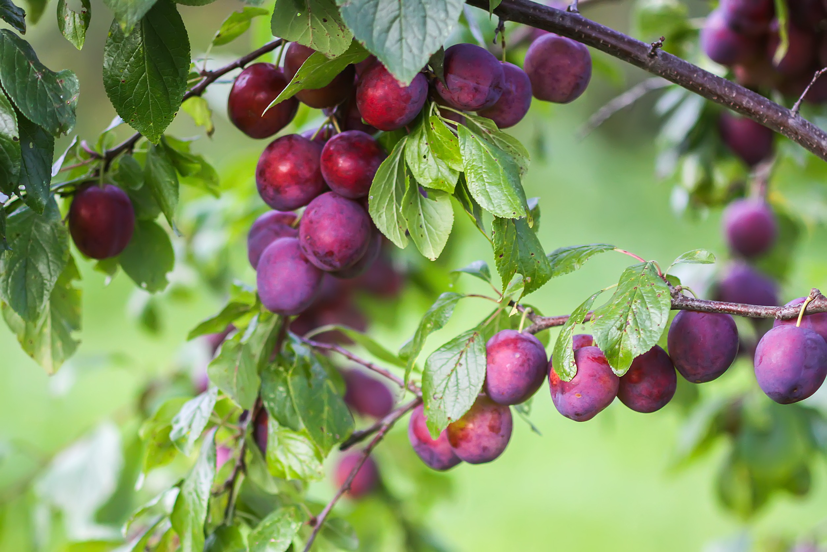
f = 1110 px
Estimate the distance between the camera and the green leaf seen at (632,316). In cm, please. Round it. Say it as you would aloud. Fifty-eight centimetres
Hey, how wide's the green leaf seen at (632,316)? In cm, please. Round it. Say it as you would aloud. Three centimetres
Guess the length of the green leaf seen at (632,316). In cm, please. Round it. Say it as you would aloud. Six centimetres
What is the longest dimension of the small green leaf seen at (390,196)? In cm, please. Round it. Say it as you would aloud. Six centimetres
